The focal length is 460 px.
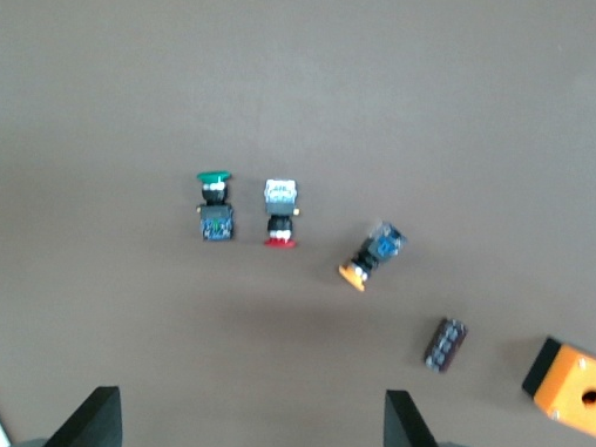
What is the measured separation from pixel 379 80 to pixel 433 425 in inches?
17.16

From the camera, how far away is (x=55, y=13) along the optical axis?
518 millimetres

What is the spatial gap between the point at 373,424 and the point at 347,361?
0.304 ft

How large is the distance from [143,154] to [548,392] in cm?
55.1

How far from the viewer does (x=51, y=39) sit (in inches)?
20.54

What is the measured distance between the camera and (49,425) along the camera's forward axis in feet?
1.921

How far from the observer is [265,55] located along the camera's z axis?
52.2cm

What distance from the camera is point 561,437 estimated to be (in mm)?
581

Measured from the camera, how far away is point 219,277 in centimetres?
55.8

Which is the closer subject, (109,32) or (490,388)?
(109,32)

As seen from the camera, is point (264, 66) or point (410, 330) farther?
point (410, 330)

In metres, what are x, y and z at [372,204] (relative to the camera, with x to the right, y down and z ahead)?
(0.088, -0.022, 0.544)

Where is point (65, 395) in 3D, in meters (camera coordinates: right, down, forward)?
(-0.307, 0.227, 0.580)

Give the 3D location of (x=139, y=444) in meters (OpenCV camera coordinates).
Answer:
(-0.212, 0.294, 0.588)

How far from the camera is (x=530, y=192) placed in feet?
1.772

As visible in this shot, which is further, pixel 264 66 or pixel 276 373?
pixel 276 373

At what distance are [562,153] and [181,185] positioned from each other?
17.69 inches

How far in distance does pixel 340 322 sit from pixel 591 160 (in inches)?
13.80

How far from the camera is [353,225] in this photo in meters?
0.548

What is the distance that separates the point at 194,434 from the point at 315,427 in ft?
0.524

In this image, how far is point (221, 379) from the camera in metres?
0.576
